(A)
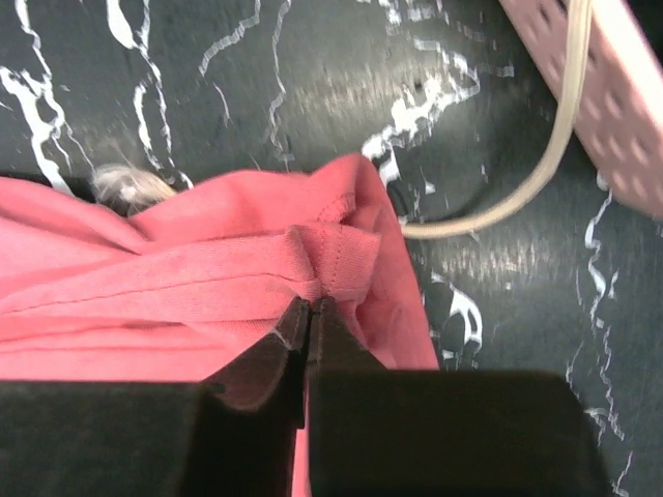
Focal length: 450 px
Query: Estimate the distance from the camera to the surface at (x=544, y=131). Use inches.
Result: ~6.8 in.
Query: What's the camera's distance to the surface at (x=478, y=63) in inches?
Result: ~6.7 in.
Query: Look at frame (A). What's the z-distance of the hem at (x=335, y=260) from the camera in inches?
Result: ~6.0 in.
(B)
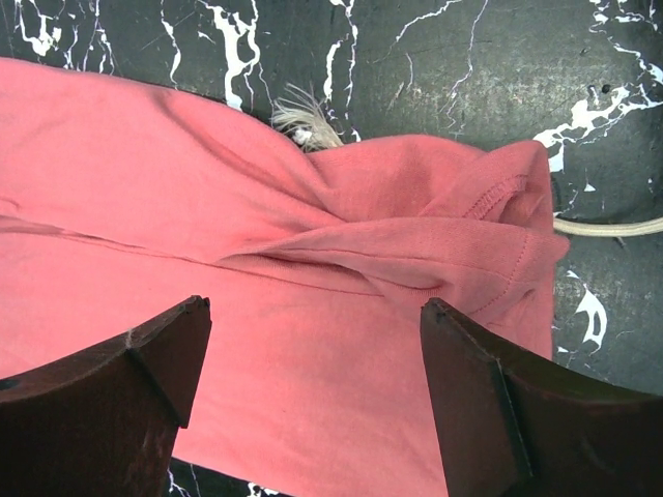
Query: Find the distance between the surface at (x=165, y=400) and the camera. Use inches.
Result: ~4.3 in.
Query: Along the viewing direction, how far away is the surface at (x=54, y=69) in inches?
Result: ~9.9 in.
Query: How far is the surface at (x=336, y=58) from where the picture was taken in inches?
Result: ~8.4 in.
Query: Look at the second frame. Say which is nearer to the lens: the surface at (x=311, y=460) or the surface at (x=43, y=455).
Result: The surface at (x=43, y=455).
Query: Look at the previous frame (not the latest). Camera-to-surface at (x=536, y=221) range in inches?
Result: ~7.1 in.
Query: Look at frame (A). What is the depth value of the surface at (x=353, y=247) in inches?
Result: ~6.0 in.
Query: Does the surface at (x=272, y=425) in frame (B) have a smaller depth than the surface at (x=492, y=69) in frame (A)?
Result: No.
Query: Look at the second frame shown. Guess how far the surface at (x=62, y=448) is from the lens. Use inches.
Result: ~2.7 in.
